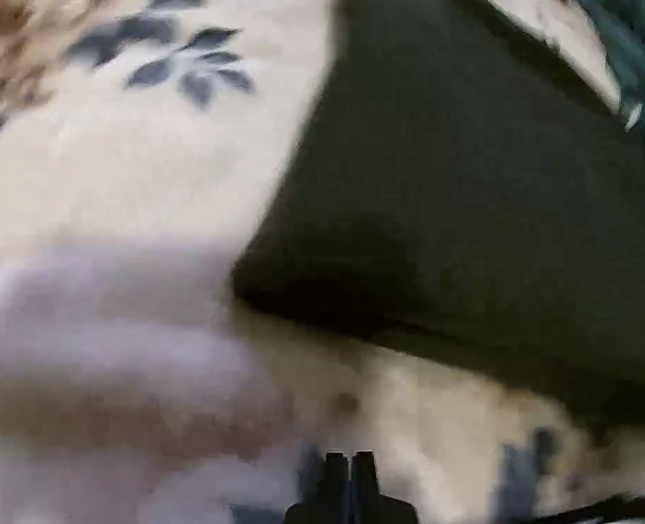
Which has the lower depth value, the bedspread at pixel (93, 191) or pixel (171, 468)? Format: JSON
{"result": "pixel (171, 468)"}
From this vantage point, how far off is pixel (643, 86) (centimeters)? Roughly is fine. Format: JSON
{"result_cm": 37}
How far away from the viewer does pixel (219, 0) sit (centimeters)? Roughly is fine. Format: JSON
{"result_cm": 17}
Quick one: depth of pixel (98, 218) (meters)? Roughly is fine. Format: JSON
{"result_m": 0.11}
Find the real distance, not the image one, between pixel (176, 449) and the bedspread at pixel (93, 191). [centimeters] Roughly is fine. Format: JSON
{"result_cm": 8}
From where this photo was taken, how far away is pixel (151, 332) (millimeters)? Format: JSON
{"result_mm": 105}
